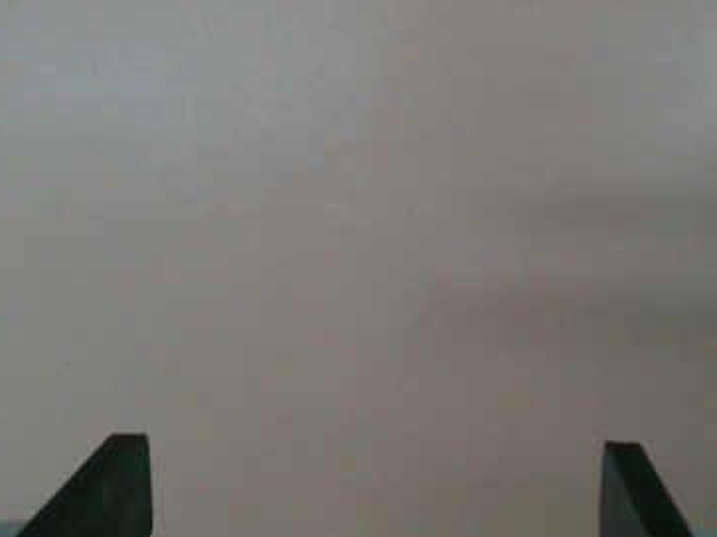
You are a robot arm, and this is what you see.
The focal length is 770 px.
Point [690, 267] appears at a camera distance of six hundred fourteen millimetres.
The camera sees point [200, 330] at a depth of six hundred forty-five millimetres.
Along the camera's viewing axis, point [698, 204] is six hundred five millimetres out.
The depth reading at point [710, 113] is five hundred ninety-two millimetres.
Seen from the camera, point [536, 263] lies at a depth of six hundred twenty-one millimetres.
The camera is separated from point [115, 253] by six hundred thirty-eight millimetres.
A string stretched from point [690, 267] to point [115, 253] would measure four hundred seventy millimetres.
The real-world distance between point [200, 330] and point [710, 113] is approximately four hundred fifty-two millimetres.
